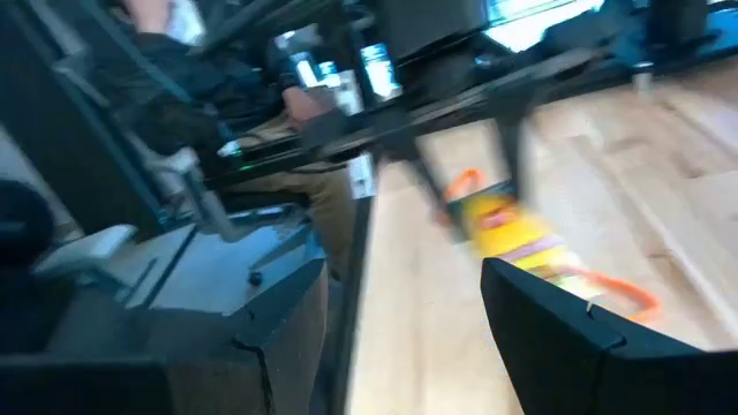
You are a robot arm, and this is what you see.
Question: Check whether point (24, 143) lies at a greater depth than point (353, 99).
Answer: Yes

Question: Which has more distance from the camera: point (406, 385) or point (173, 288)?
Answer: Point (173, 288)

Question: Taking depth into account, what's the distance between point (619, 136) and point (353, 99) (centimeters)? Round it. Don't use digits.
Answer: Twenty-eight centimetres

Question: Camera-to-point (261, 250) range (centimeters)? Round it. Don't use digits.
Answer: One hundred eighty centimetres

Question: Range to point (291, 340) (centimeters)? Round it. Don't use digits.
Answer: Seven centimetres

